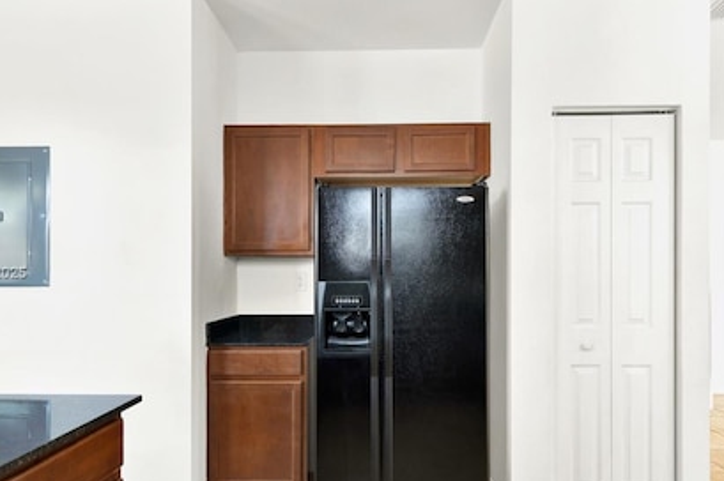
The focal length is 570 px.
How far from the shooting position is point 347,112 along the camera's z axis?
3836mm

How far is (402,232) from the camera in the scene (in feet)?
9.45

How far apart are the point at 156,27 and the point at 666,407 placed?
125 inches

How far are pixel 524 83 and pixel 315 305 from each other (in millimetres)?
1504

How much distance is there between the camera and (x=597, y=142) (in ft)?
9.37

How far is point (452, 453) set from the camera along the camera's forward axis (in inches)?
111

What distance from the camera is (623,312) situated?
111 inches

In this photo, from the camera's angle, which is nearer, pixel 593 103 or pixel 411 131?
pixel 593 103

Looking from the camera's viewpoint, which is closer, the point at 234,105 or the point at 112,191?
the point at 112,191

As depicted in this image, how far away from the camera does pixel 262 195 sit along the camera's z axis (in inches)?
137

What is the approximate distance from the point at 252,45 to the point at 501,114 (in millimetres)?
1694

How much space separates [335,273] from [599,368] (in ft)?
4.61

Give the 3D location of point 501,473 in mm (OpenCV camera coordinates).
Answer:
(749, 1249, 2975)

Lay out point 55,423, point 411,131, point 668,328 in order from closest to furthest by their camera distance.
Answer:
point 55,423
point 668,328
point 411,131

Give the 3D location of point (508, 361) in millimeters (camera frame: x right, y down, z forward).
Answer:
(730, 605, 2791)

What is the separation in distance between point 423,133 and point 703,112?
4.77ft

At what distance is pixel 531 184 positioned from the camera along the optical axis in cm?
279

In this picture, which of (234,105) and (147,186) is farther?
(234,105)

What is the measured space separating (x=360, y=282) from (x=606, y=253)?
1.24 meters

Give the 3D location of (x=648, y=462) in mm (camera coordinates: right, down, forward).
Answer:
(1425, 1106, 2757)

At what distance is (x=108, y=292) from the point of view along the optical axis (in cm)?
286

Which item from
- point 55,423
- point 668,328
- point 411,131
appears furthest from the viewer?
point 411,131

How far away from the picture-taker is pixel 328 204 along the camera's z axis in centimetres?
291
